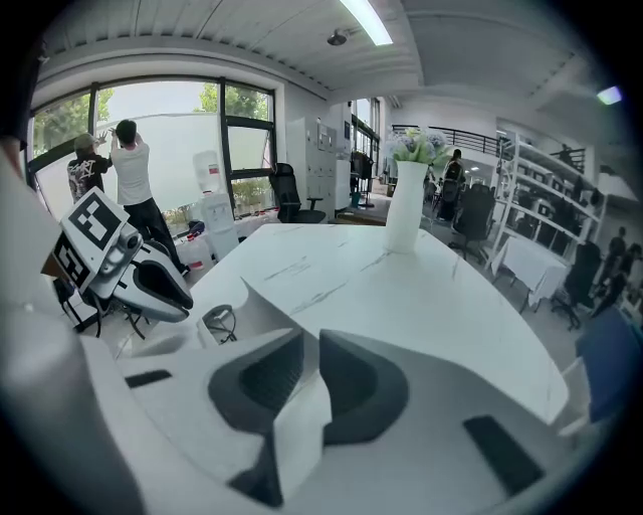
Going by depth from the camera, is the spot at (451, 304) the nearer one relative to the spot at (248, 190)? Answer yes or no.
Yes.
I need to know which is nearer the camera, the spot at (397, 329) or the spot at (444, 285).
The spot at (397, 329) is nearer the lens.
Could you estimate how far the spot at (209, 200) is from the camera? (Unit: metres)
The camera is 1.393 m from the spot at (209, 200).
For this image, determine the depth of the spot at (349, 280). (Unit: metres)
Estimated at 0.296 m.
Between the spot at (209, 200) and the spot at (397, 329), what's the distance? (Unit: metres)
1.881 m
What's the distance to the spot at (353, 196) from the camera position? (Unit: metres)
It's about 3.489 m away.
